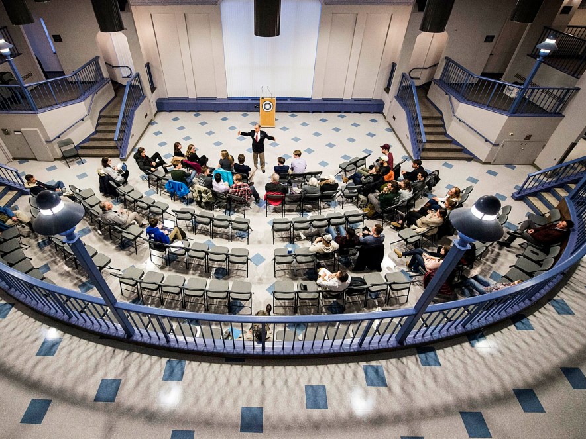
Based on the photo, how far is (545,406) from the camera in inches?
170

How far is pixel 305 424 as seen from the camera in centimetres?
408

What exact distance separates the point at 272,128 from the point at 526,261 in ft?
28.9

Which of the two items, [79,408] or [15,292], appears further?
[15,292]

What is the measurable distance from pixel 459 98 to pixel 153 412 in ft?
37.8

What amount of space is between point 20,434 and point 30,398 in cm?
43

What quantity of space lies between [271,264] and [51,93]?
32.8 feet

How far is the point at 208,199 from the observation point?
26.0ft

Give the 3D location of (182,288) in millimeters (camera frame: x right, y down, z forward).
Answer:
(-1920, 1193, 5388)

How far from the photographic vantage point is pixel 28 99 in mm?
8461

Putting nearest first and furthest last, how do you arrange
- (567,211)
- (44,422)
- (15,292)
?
(44,422) < (15,292) < (567,211)

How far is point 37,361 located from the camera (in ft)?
14.3

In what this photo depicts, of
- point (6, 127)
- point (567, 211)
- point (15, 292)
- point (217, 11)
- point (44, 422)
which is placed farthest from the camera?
point (217, 11)

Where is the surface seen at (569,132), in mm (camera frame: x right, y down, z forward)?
(7629, -2405, 9262)

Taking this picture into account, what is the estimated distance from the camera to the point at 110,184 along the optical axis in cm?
806

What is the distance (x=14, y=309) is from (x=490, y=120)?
12441 mm

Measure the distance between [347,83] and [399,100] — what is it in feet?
7.32

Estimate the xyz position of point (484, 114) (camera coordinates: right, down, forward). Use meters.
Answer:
(5.81, -3.19, 10.03)

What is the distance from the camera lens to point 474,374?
15.1 feet

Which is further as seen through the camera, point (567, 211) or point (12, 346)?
point (567, 211)

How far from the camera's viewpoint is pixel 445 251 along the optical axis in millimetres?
6111

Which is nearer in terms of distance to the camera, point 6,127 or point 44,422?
point 44,422

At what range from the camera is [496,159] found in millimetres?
10353
